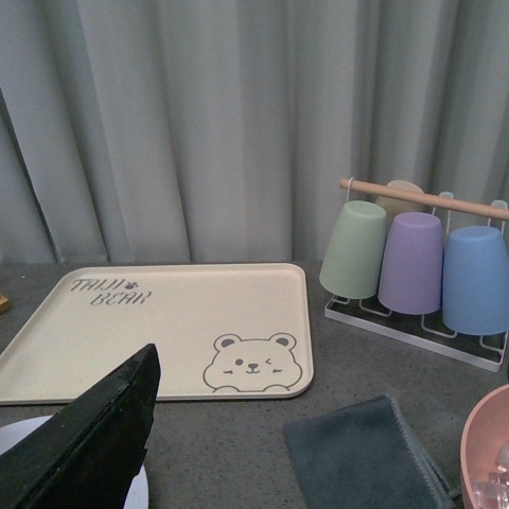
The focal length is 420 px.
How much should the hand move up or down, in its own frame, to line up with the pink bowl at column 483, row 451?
0.241 m down
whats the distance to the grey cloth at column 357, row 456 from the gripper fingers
0.338 m
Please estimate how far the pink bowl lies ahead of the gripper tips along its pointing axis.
0.145 m
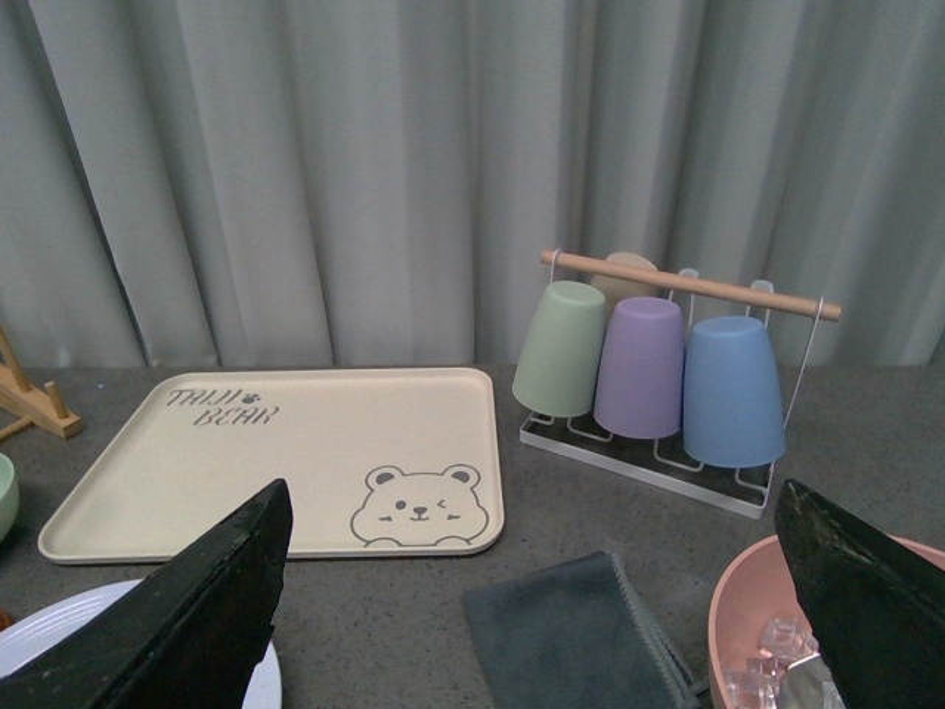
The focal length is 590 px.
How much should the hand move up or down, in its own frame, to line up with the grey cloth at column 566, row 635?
0.287 m down
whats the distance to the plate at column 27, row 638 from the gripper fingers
0.434 m
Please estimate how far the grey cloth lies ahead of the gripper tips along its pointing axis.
0.173 m
